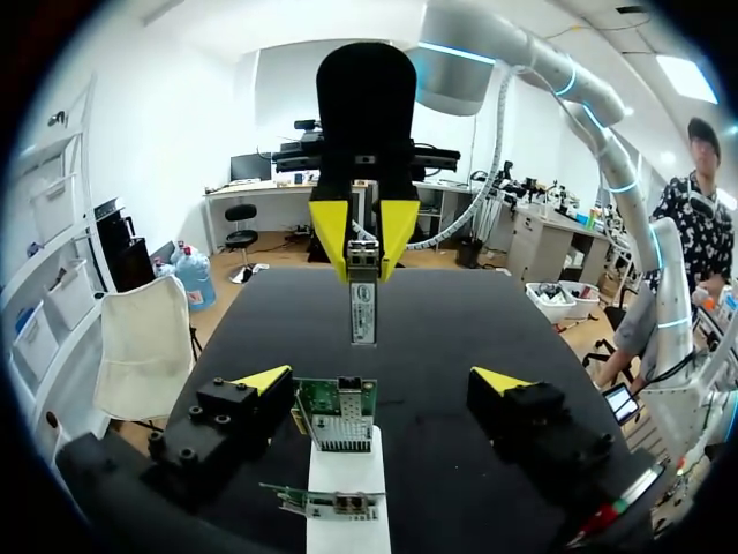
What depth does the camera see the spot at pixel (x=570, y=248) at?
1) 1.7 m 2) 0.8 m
1

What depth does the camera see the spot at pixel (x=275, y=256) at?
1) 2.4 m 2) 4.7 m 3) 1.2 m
1

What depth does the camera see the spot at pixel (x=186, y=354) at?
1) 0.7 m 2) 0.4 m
1

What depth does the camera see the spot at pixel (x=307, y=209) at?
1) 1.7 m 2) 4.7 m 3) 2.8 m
3

